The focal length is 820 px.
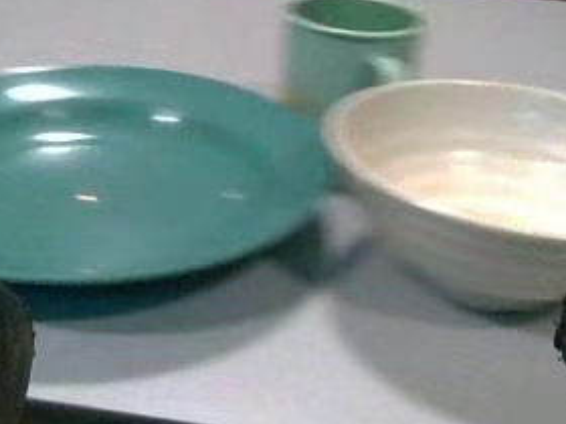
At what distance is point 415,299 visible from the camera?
32.3 cm

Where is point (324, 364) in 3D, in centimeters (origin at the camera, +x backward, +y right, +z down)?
(-28.8, 1.4, 5.5)

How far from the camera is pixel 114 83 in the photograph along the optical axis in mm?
420

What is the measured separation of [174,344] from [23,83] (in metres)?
0.191

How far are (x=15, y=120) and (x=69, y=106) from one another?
28 mm

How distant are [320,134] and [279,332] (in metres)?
0.115

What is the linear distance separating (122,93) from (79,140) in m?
0.034

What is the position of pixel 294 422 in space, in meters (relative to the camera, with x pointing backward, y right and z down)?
(-0.262, 0.003, 0.069)

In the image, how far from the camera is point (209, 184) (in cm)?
37.4

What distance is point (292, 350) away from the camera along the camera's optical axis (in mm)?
292

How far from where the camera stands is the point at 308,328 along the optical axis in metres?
0.305

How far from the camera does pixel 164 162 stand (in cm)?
39.1

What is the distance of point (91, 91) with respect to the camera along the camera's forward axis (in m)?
0.417

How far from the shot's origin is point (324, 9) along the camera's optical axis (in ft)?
1.460

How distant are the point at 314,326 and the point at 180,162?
123 mm

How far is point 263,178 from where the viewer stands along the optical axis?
1.204ft

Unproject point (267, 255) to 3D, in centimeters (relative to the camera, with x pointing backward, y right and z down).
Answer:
(-34.2, -0.7, 1.9)
